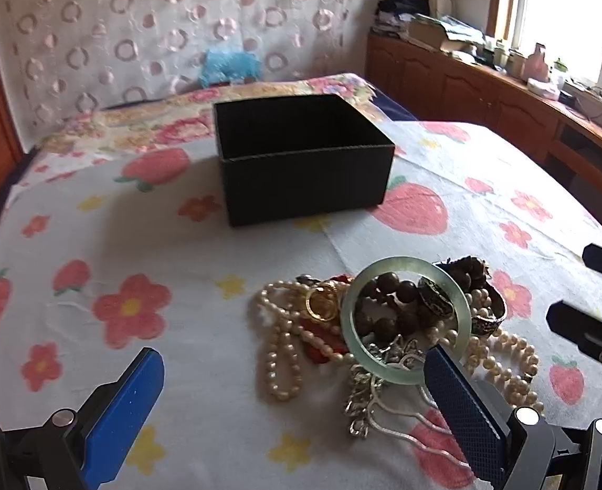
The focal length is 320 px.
| the surface at x=553, y=400 depth estimate | 0.14 metres |
| depth of the surface at x=185, y=28 | 1.55 metres |
| distance the surface at x=185, y=28 to the surface at x=318, y=435 | 2.12 metres |
| nearest to cam (the surface at x=323, y=171|the surface at x=422, y=9) | the surface at x=323, y=171 |
| straight-line distance the surface at x=422, y=9 to the surface at x=553, y=400 | 2.32 metres |
| camera-nearest of the surface at x=510, y=80 and the surface at x=534, y=244 | the surface at x=534, y=244 |
| camera-to-surface at x=318, y=435 distance | 0.13 metres |
| d(the surface at x=534, y=244, the surface at x=323, y=171) | 0.21 metres |
